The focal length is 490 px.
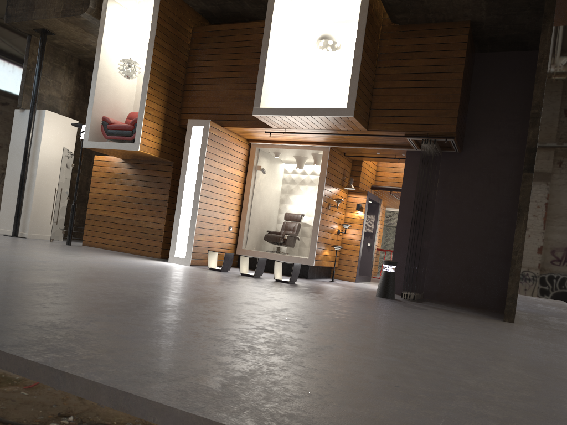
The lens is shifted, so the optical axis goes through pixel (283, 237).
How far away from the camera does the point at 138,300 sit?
15.5 ft

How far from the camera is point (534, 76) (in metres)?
9.43

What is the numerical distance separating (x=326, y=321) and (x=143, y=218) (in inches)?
295

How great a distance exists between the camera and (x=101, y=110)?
36.0 feet

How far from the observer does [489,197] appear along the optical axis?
9.63 meters

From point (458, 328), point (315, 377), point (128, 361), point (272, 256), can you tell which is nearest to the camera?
point (128, 361)

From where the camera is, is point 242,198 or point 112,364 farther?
point 242,198

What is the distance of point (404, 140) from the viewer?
381 inches

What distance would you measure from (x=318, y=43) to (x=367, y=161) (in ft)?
12.9

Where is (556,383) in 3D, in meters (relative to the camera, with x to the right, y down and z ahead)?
(1.97, 1.06, 3.54)

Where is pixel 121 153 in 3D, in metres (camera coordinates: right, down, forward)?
(-3.60, -1.86, 10.90)

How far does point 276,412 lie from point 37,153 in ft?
39.3

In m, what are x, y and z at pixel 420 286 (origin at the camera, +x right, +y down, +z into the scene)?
(2.63, 0.95, 9.41)

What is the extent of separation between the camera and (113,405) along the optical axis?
2175mm

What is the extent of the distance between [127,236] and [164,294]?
6.62 m

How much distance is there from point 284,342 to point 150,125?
25.8 ft

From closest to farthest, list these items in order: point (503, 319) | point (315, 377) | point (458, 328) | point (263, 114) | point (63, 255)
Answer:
point (315, 377) < point (458, 328) < point (503, 319) < point (63, 255) < point (263, 114)

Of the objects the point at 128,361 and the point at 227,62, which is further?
the point at 227,62

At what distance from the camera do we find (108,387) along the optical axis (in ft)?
7.20

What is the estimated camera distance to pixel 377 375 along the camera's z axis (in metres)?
3.06

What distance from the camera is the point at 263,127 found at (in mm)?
10252

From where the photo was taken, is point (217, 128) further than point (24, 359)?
Yes

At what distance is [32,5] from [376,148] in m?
8.64
